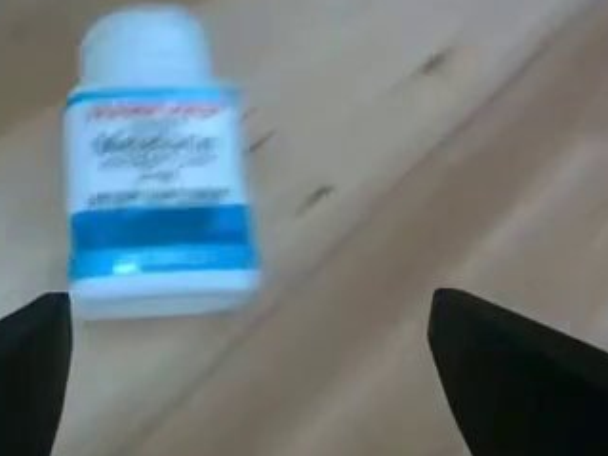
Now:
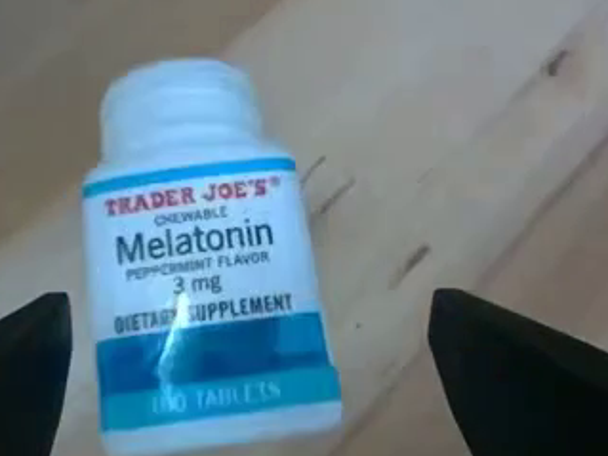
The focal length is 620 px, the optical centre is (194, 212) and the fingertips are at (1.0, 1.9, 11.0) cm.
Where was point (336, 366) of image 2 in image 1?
[256, 251]
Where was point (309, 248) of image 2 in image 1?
[242, 162]
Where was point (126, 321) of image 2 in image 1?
[98, 198]
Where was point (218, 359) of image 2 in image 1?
[166, 232]
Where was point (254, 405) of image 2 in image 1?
[191, 266]
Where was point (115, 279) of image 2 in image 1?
[90, 167]
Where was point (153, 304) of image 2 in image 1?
[119, 187]
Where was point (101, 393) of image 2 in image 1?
[72, 251]
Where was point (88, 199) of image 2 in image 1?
[71, 107]
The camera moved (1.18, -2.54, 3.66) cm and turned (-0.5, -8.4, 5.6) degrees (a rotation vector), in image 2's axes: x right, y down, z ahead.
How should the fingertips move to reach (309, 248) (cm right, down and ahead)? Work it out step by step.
Same point in image 1: (242, 162)
Lens distortion: small
Corrected for the turn = (242, 162) rotated by (0.5, 8.4, -5.6) degrees = (330, 146)
Shift in y = 146 - 248 = -102 px
Pixels from centre = 146 - 212 = -66 px
Depth = (focal length * move down - pixels from centre * move ahead) / shift = (620 * (-2.54) - (-66) * 3.66) / (-102) = (-1574.8 - (-241.56)) / (-102) = -1333.24 / (-102) = 13.1 cm
Right of the camera = (x - centre x) * depth / focal length = (309 - 194) * 13.1 / 620 = 2.4 cm
Down from the camera = (y - centre y) * depth / focal length = (248 - 212) * 13.1 / 620 = 0.8 cm
From the fingertips = (right, down, depth) - fingertips = (2.4, 0.8, 13.1) - (1.0, 1.9, 11.0) = (1.4, -1.1, 2.1) cm
Between the fingers? no
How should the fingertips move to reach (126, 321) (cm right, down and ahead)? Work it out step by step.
Same point in image 1: (98, 198)
Lens distortion: small
Corrected for the turn = (98, 198) rotated by (0.5, 8.4, -5.6) degrees = (188, 198)
Shift in y = 198 - 321 = -123 px
Pixels from centre = 198 - 212 = -14 px
Depth = (focal length * move down - pixels from centre * move ahead) / shift = (620 * (-2.54) - (-14) * 3.66) / (-123) = (-1574.8 - (-51.24)) / (-123) = -1523.56 / (-123) = 12.4 cm
Right of the camera = (x - centre x) * depth / focal length = (126 - 194) * 12.4 / 620 = -1.4 cm
Down from the camera = (y - centre y) * depth / focal length = (321 - 212) * 12.4 / 620 = 2.2 cm
From the fingertips = (right, down, depth) - fingertips = (-1.4, 2.2, 12.4) - (1.0, 1.9, 11.0) = (-2.4, 0.3, 1.4) cm
Between the fingers? maybe
